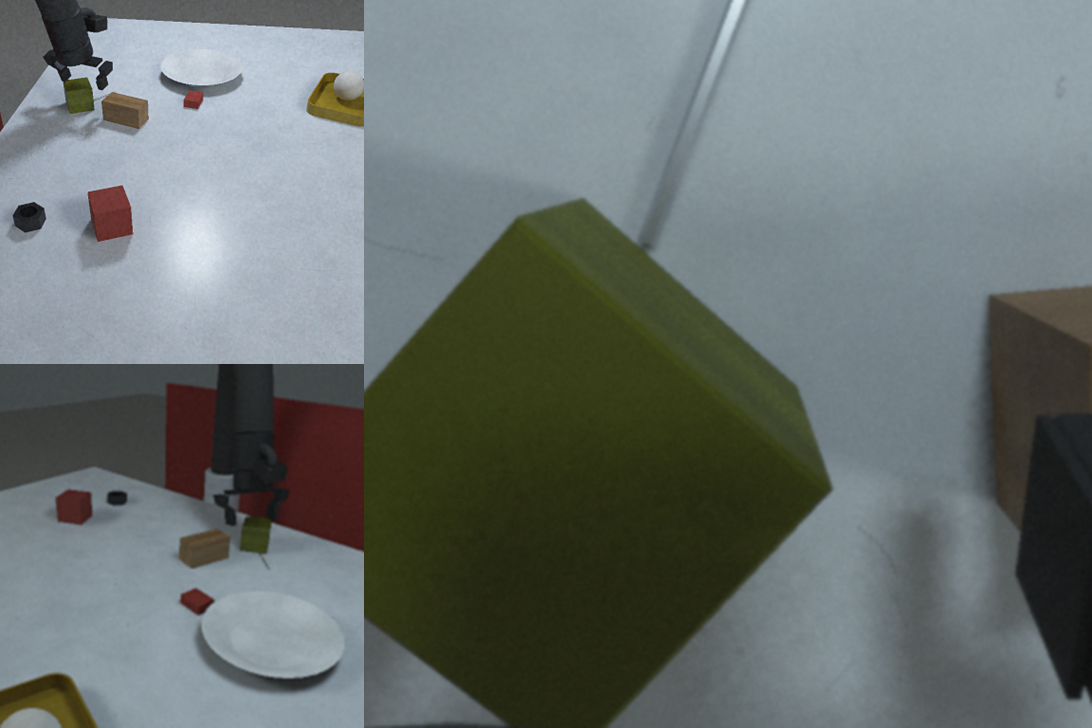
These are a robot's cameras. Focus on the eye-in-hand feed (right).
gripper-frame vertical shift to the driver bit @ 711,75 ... up by 3.7 cm
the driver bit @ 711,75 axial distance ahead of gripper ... 5.9 cm
